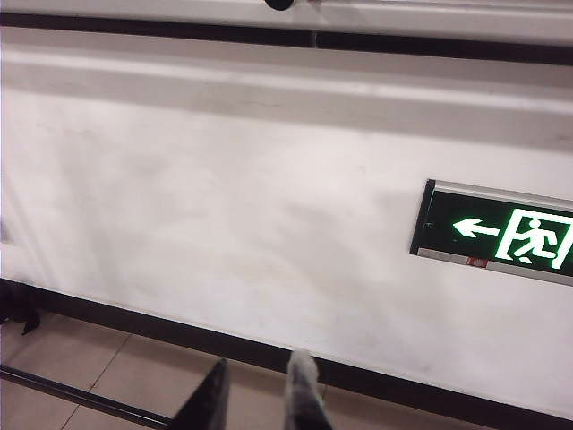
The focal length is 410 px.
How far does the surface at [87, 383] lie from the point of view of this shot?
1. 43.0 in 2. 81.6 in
1
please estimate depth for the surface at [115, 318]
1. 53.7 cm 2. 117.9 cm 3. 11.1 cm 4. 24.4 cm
2
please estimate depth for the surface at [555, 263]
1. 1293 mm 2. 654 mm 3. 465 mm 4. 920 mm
2
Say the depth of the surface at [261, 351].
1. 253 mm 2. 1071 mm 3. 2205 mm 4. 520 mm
2
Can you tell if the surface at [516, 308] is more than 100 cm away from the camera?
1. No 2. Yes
1
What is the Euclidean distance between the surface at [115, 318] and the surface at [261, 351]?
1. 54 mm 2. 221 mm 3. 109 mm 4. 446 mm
4
